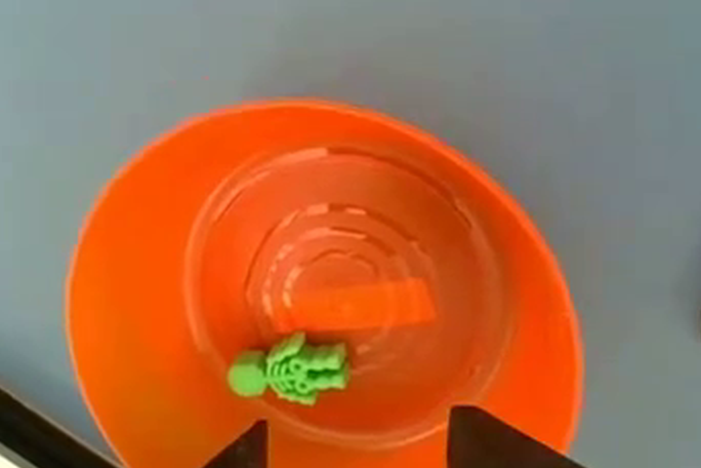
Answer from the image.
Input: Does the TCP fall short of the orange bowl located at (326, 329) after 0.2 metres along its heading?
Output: no
